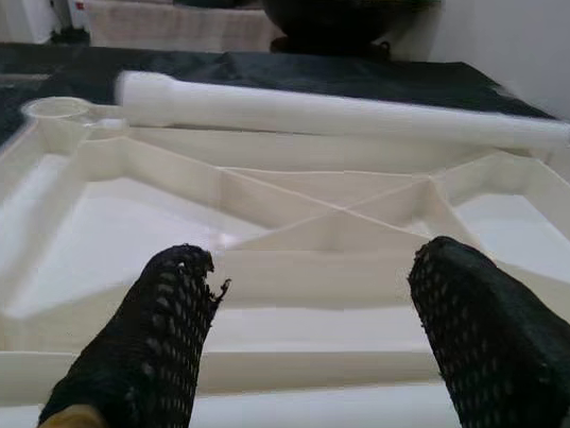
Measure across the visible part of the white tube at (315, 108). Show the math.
Physical span ≈ 38.1 cm
Edge pixels: (117, 97), (568, 124)
Span in the image = √((568 - 117)² + (124 - 97)²) = 452 px
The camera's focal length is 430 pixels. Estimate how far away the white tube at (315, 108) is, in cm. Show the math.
Depth = focal length × physical span / span in the image = 430 × 38.1 / 452 = 36.2 cm
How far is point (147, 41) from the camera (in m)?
1.110
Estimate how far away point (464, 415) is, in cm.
7.6
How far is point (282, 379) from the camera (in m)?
0.179
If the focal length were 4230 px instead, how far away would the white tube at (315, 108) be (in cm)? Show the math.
Depth = focal length × physical span / span in the image = 4230 × 38.1 / 452 = 356.6 cm
